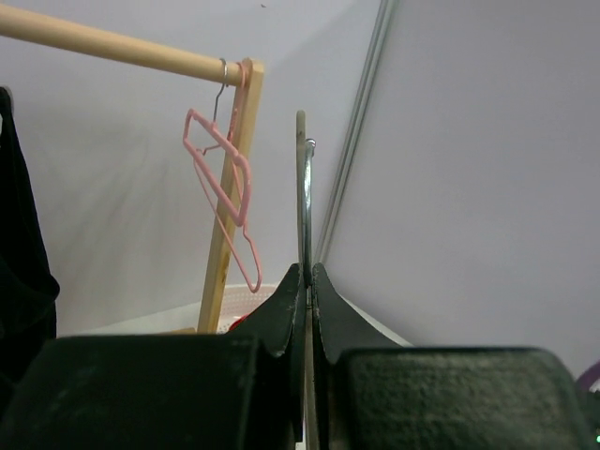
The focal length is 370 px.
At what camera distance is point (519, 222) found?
79.3 cm

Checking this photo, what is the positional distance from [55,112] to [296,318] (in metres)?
0.656

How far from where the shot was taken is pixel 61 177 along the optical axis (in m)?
0.617

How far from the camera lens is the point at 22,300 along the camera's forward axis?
39.5cm

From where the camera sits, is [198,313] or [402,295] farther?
[402,295]

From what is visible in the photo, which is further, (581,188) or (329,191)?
(329,191)

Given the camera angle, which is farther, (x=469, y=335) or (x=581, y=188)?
(x=469, y=335)

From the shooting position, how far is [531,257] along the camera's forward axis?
0.783 metres

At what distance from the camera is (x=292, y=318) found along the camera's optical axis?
8.9cm

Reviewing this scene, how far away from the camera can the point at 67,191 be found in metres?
0.632

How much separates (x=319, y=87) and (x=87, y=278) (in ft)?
2.261

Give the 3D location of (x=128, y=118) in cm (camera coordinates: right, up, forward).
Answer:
(-31.6, 19.2, 65.2)

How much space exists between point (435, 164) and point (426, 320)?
0.411m

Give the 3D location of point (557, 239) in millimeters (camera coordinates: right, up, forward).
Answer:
(519, -29, 745)

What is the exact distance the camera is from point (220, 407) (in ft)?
0.099

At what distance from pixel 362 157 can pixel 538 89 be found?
46.4 cm

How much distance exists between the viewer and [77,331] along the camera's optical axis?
0.749 m

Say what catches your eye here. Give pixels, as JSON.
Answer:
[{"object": "hanger", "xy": [301, 187]}]
